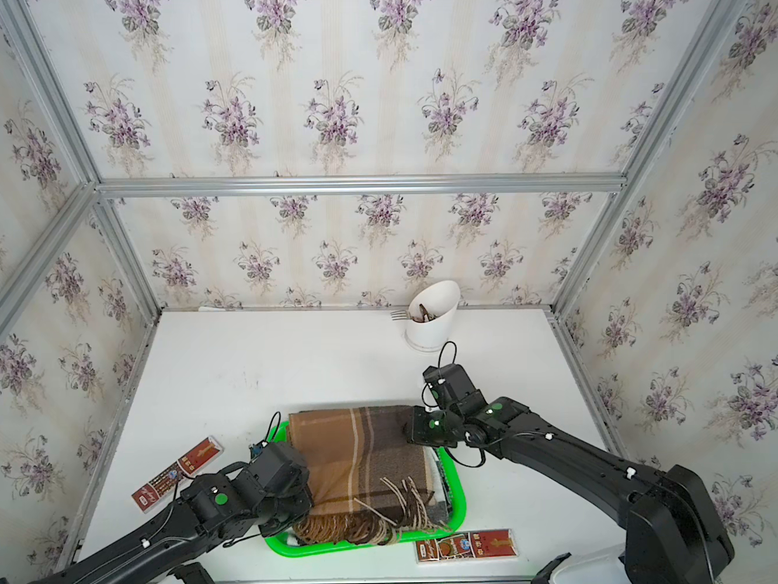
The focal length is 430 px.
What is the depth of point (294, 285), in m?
1.21
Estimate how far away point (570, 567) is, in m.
0.62
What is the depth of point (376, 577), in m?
0.79
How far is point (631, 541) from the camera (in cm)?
44.5
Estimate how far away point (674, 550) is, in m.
0.42
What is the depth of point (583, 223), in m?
1.06
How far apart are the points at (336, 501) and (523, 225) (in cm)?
82.3
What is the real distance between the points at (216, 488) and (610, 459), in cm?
47.9
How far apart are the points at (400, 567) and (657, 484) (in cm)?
49.9
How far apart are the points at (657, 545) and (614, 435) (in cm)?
71.4
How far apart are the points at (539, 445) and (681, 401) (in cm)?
52.8
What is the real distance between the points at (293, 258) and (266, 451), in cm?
67.1
